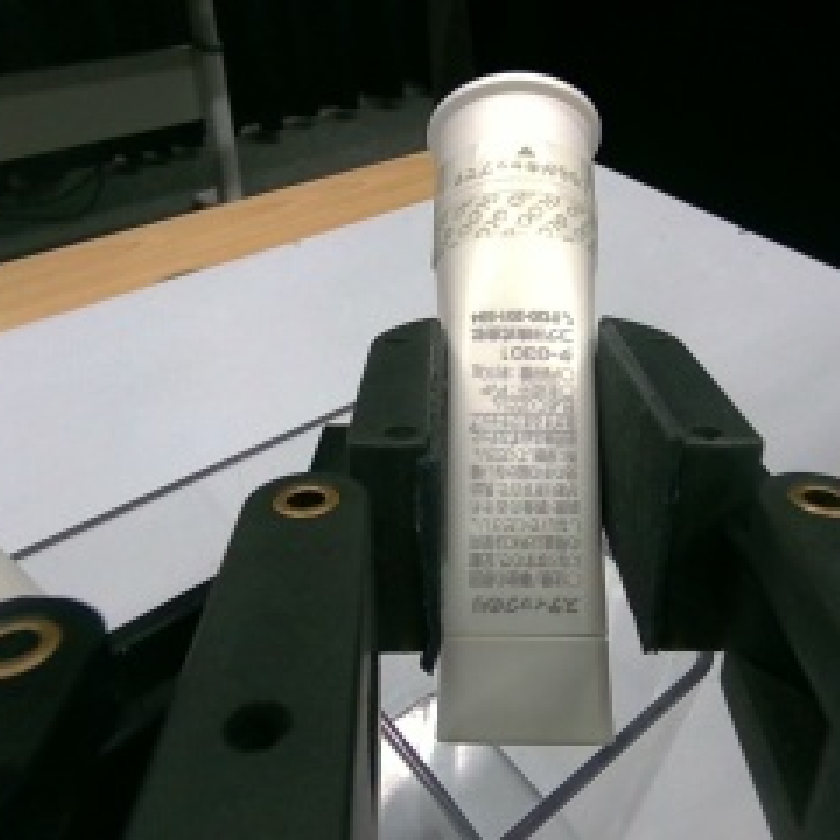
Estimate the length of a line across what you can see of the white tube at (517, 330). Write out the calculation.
Physical size ≈ 8.1 cm
Opposite edges: (513, 74), (525, 743)
Apparent size = √((525 − 513)² + (743 − 74)²) = 669 px
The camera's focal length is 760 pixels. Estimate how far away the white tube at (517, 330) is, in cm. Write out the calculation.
Depth = focal length × physical size / apparent size = 760 × 8.1 / 669 = 9.2 cm
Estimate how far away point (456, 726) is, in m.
0.086
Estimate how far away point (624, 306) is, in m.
0.339
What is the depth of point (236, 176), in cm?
172.8
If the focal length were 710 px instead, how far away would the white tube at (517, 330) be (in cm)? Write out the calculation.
Depth = focal length × physical size / apparent size = 710 × 8.1 / 669 = 8.6 cm
